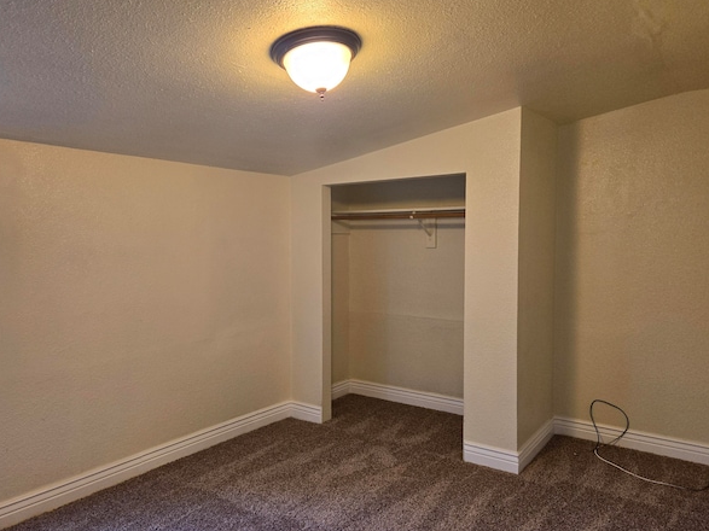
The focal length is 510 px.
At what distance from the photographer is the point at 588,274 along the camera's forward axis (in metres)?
3.38

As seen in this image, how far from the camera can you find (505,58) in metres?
2.16

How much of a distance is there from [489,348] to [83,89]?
2.38 metres

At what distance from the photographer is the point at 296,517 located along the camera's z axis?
2403 millimetres

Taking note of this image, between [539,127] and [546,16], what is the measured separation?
1.33 metres

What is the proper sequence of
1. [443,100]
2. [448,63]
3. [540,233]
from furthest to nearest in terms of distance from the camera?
[540,233] > [443,100] > [448,63]

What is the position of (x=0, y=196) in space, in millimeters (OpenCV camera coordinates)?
(-1574, -309, 2263)

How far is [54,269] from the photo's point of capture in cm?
245

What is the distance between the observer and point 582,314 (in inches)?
134

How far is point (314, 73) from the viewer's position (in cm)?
179

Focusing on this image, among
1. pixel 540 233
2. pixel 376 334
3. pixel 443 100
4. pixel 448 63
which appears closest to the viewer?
pixel 448 63

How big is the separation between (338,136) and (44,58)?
1570 millimetres

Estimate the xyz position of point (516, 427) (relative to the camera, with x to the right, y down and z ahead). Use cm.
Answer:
(91, 92, 292)

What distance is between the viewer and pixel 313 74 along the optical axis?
5.87 feet

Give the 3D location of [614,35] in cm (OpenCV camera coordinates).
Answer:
(102, -90, 206)

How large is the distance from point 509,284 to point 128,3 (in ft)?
7.37

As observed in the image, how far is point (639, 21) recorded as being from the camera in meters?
1.96

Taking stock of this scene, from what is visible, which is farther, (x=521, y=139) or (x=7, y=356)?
(x=521, y=139)

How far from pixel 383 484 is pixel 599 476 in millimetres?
1215

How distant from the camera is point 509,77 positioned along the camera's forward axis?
2381 mm

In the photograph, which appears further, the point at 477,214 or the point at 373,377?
the point at 373,377

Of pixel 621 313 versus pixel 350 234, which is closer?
pixel 621 313

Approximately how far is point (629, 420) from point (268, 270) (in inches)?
101
